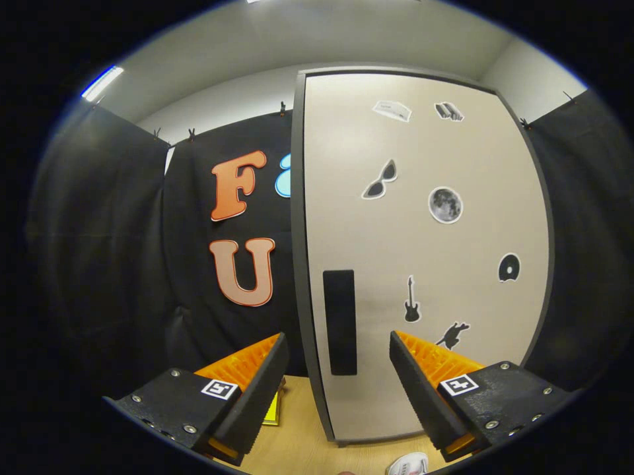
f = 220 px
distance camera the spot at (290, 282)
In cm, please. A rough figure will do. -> Its depth is about 73 centimeters.
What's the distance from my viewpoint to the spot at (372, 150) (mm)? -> Looks like 244 millimeters.
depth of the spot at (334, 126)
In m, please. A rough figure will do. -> Around 0.26 meters.
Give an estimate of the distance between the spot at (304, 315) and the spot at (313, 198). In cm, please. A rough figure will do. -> Somewhere around 17 centimeters.
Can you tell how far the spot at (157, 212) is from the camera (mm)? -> Looks like 808 millimeters.
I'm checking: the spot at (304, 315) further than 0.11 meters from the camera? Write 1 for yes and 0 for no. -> 1
